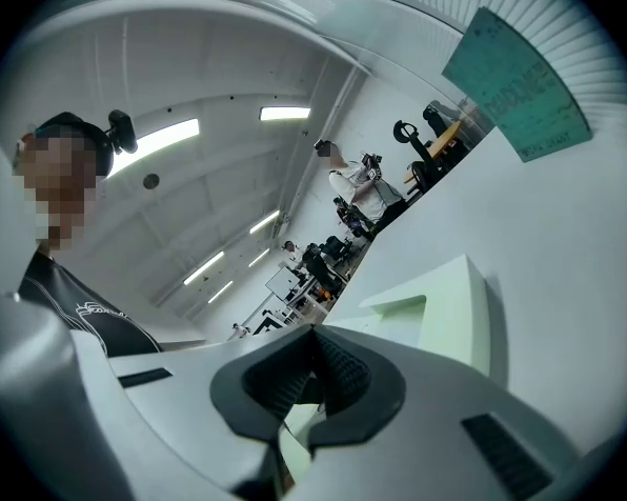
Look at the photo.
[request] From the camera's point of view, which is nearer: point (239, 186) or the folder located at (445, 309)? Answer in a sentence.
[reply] Out of point (239, 186) and the folder located at (445, 309), closest to the camera is the folder located at (445, 309).
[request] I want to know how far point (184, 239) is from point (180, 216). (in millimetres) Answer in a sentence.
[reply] In the real scene, point (184, 239) and point (180, 216) are separated by 774 mm, point to point.
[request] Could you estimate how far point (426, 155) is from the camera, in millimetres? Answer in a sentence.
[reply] The estimated depth of point (426, 155) from the camera is 950 mm.
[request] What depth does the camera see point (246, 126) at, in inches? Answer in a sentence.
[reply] Relative to the camera, point (246, 126) sits at a depth of 110 in.
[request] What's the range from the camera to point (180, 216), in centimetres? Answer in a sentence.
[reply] The z-distance from the camera to point (180, 216) is 303 cm.
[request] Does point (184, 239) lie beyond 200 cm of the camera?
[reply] yep
